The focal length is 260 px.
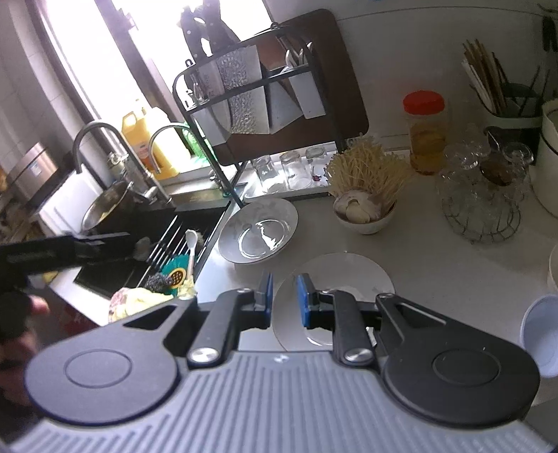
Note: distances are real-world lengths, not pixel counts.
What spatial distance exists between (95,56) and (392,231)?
49.17 inches

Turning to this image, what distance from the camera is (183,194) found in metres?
0.875

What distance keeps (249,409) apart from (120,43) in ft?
3.467

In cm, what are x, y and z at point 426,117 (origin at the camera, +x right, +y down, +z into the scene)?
(29.1, -21.2, 42.4)

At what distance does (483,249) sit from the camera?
13.36 inches

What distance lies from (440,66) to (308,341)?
585mm

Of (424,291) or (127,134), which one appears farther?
(127,134)

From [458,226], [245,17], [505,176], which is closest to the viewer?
[505,176]

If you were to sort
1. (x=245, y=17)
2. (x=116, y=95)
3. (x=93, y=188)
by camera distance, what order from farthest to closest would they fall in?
(x=93, y=188)
(x=116, y=95)
(x=245, y=17)

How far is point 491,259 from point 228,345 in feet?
1.453

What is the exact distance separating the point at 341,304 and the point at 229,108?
477mm

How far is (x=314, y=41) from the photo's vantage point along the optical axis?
415mm

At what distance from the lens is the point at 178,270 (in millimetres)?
712

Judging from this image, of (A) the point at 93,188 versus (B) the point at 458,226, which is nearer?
(B) the point at 458,226

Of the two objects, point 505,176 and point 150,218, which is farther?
point 150,218

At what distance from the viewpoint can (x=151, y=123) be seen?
771 millimetres

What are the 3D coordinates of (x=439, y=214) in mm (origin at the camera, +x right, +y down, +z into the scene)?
(302, -21, 426)

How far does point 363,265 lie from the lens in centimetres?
38.8

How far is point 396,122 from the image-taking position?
1.751ft

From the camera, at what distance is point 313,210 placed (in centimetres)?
56.5

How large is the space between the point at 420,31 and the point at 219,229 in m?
0.660

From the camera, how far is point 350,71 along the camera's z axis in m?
0.448

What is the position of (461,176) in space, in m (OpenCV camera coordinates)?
(0.284, -0.075, 0.332)
